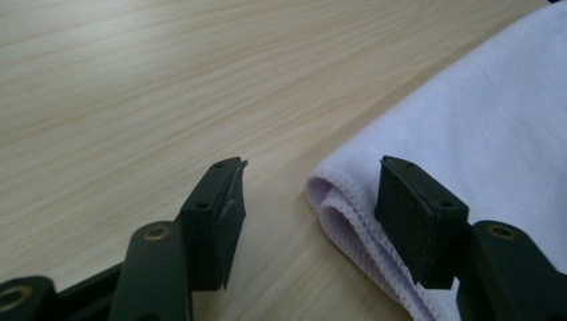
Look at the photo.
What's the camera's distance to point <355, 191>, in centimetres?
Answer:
9.7 centimetres
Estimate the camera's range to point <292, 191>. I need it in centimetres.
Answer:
12.7 centimetres
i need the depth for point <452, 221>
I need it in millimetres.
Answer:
66 millimetres
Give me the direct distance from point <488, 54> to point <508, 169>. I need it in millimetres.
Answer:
89 millimetres
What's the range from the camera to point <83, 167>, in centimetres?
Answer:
10.8 centimetres
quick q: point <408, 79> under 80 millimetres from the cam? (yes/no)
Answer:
no
